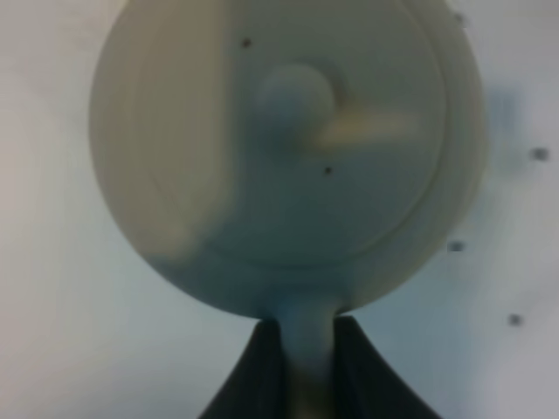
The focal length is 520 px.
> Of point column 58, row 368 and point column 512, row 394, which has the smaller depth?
point column 58, row 368
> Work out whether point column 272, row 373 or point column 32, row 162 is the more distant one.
point column 32, row 162
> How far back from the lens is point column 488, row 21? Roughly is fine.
~28 centimeters
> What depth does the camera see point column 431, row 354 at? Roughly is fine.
~31 centimeters
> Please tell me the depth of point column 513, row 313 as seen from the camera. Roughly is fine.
~32 centimeters
